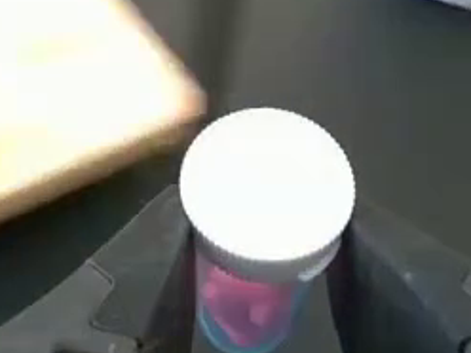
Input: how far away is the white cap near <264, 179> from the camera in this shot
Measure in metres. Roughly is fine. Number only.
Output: 0.09
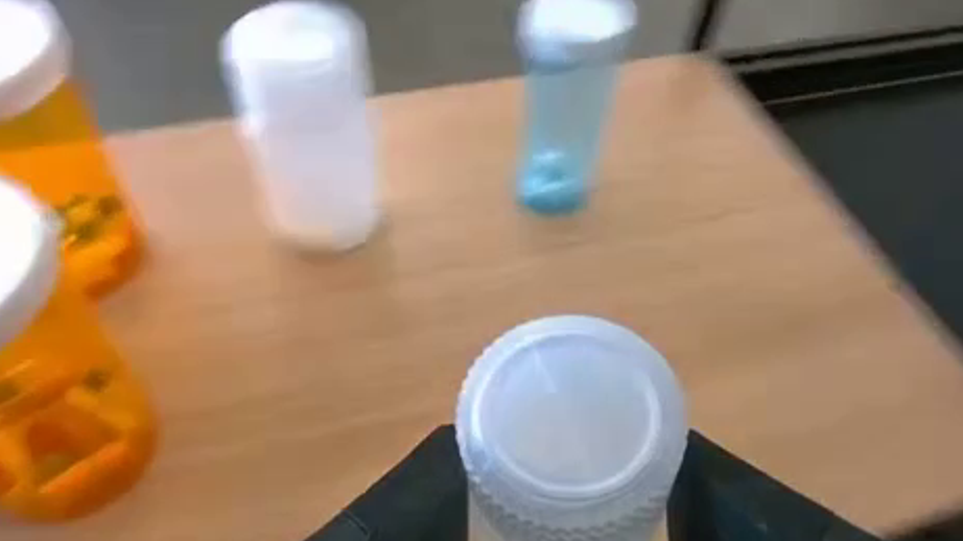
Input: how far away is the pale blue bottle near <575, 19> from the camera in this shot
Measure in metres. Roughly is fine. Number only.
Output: 0.17
